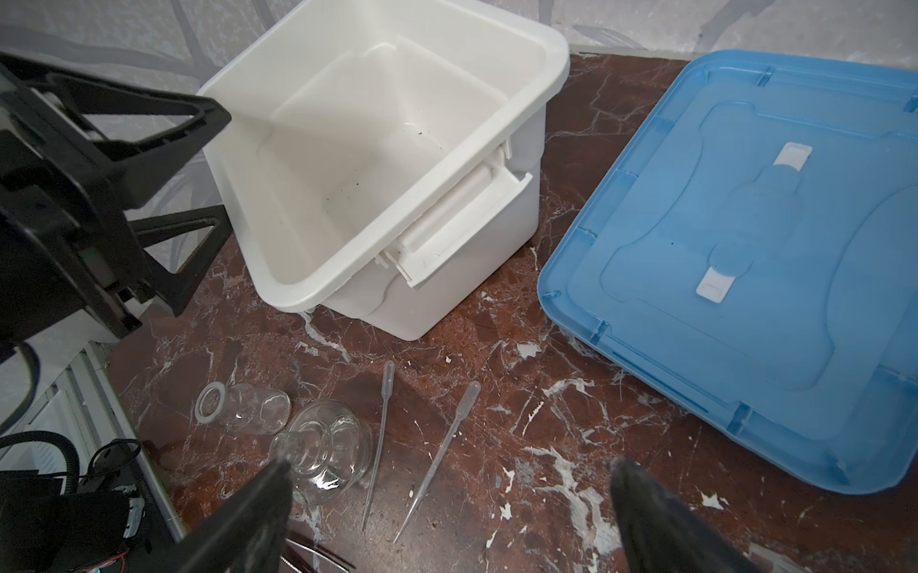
Input: After a horizontal mirror of the image, is the round flask at pixel (x=337, y=442) found to the left or right of the lid at pixel (x=745, y=249)?
Output: right
Input: From the wrist camera's view, if the gripper slides left, is it moving toward or away from the round flask at pixel (x=337, y=442)?
Output: toward
Input: Measuring distance in pixels from the image's bottom edge, which of the lid at pixel (x=745, y=249) or the round flask at pixel (x=337, y=442) is closer?
Output: the round flask
